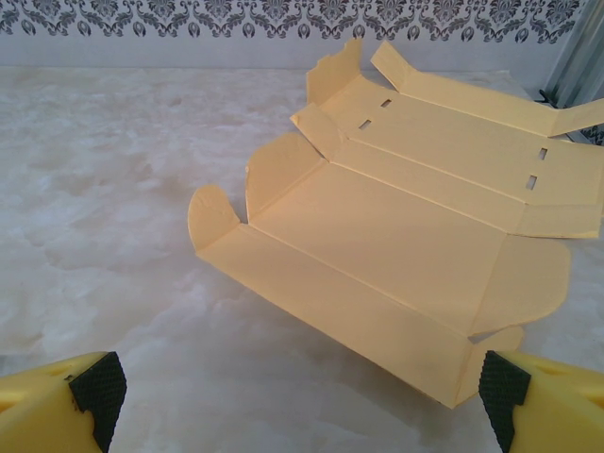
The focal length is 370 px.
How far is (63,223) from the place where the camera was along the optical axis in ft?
0.815

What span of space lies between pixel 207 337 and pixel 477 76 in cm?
40.9

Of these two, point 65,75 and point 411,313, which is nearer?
point 411,313

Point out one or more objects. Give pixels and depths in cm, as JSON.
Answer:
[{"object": "orange paper box", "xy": [396, 245], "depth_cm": 23.7}]

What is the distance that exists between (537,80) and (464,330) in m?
0.389

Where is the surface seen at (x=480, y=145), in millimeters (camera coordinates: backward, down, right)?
(-319, -73, 154)

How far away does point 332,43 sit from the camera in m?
0.409

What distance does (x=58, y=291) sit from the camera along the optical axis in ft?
0.690

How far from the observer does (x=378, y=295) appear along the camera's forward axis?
0.206 m

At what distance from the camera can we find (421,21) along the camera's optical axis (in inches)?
15.48

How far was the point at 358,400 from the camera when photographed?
0.560 feet

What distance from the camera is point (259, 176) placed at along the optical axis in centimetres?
24.1

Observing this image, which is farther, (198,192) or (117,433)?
(198,192)

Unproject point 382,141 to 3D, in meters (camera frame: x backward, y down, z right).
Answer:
(-0.321, -0.077, 0.070)

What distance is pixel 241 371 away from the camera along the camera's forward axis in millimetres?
180

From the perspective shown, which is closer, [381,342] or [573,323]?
[381,342]

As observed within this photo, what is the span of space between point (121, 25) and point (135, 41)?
0.019m
